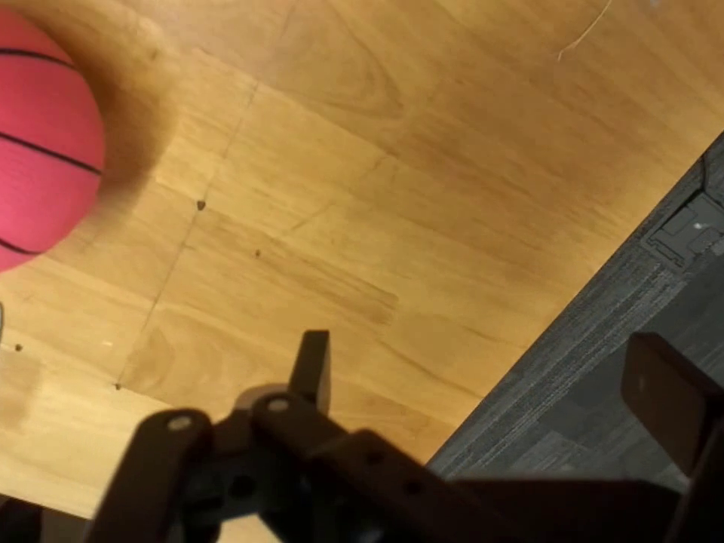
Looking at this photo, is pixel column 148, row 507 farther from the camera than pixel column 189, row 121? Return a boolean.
false
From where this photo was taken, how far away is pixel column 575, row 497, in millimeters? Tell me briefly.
Looks like 90 mm.
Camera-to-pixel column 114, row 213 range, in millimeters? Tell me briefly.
Around 315 mm.
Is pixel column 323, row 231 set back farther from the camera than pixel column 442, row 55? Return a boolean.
true
